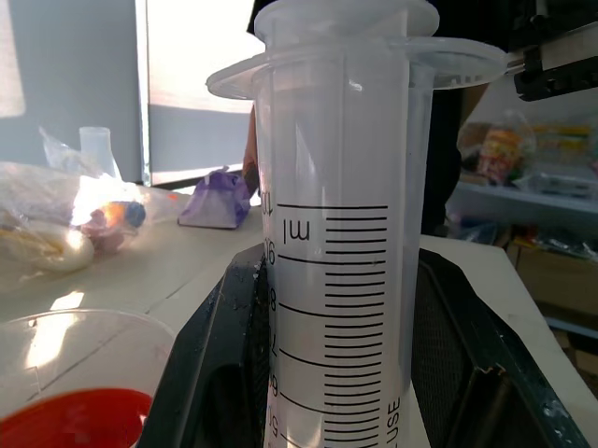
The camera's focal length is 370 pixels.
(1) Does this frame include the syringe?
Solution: yes
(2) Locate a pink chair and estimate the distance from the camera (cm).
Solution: not in the image
